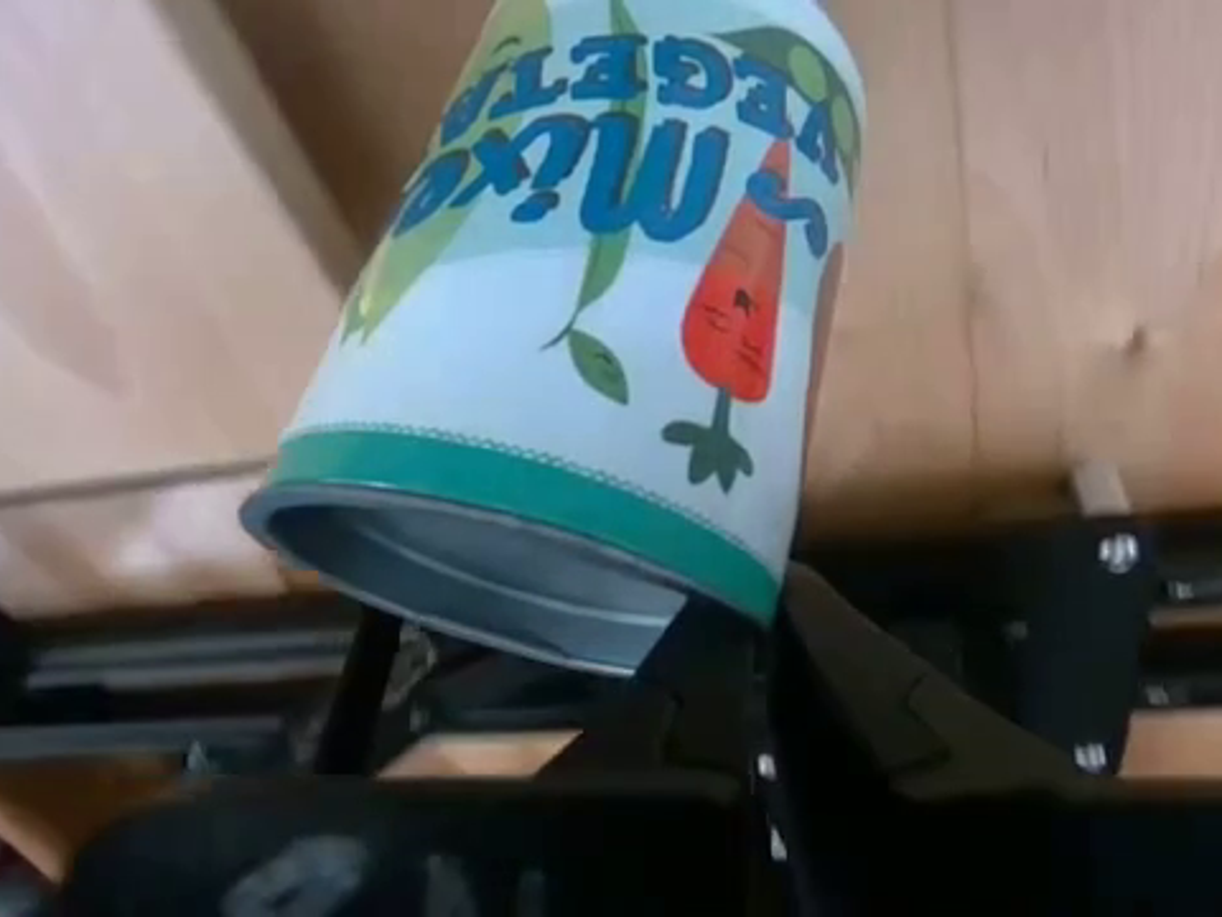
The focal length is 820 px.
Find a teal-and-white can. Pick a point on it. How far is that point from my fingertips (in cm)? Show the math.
Where the fingertips would meet: pixel (760, 593), depth ≈ 10.9 cm
Teal-and-white can: pixel (540, 467), depth ≈ 7.8 cm
Ahead = object depth − fingertip depth = 7.8 − 10.9 = -3.1 cm
Right of the fingertips ≈ -2.4 cm
Down from the fingertips ≈ -1.7 cm
Distance = √(ahead² + right² + down²) = √((-3.1)² + (-2.4)² + (-1.7)²) = 4.3 cm
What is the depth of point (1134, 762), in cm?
28.5
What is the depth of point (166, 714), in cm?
31.0
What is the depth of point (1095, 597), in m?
0.20
